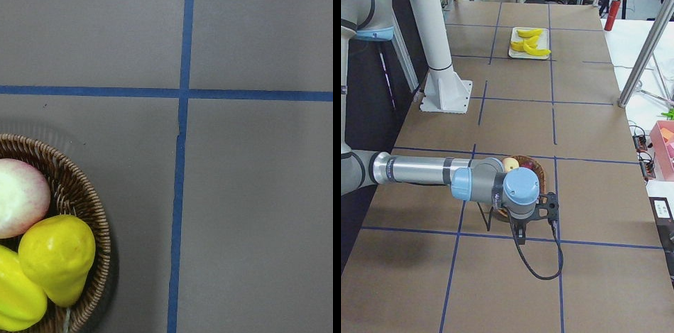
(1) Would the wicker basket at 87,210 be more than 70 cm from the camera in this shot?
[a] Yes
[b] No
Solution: b
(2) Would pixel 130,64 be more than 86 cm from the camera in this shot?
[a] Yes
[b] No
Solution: b
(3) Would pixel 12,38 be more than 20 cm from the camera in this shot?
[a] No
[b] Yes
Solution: b
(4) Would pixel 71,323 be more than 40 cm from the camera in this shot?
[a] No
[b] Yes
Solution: a
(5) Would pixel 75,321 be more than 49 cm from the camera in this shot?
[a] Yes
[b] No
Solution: b
